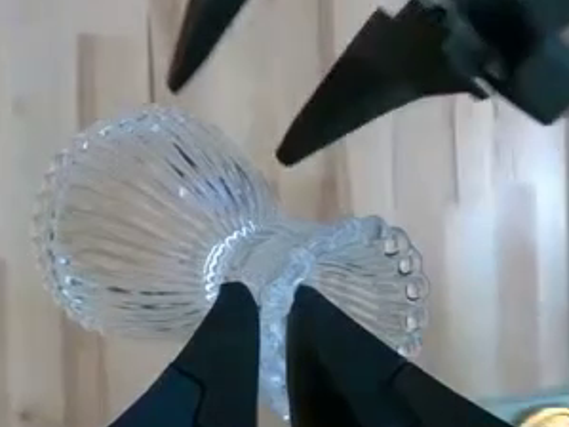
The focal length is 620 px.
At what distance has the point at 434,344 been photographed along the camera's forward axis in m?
0.470

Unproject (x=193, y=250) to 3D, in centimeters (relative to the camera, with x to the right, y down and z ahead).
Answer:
(-2.2, 0.9, 14.5)

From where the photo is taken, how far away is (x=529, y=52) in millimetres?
212

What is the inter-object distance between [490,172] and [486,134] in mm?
29

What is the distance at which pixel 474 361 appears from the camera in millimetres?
486

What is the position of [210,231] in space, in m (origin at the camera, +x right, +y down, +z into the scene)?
(-0.018, 0.004, 0.146)

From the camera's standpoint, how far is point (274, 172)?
41.7cm

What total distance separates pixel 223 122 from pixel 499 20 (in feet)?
0.735

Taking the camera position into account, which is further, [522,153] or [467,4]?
[522,153]

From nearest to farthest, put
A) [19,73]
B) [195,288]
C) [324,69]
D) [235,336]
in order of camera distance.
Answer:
[235,336] → [195,288] → [19,73] → [324,69]

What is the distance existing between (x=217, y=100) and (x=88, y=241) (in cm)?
27.2

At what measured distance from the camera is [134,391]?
1.240ft

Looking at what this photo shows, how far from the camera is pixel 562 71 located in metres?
0.218

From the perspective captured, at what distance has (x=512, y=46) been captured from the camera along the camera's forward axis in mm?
213

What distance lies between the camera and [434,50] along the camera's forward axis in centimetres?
22.6

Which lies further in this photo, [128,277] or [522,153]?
[522,153]

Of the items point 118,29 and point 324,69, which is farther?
point 324,69

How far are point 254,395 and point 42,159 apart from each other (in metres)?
0.325

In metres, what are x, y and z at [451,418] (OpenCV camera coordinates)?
(0.017, 0.021, 0.065)

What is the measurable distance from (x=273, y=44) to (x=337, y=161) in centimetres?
9.1

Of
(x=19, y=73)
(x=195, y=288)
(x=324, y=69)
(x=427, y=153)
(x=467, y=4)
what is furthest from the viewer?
(x=427, y=153)

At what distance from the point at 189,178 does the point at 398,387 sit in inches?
3.51

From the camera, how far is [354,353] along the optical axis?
8.0 cm
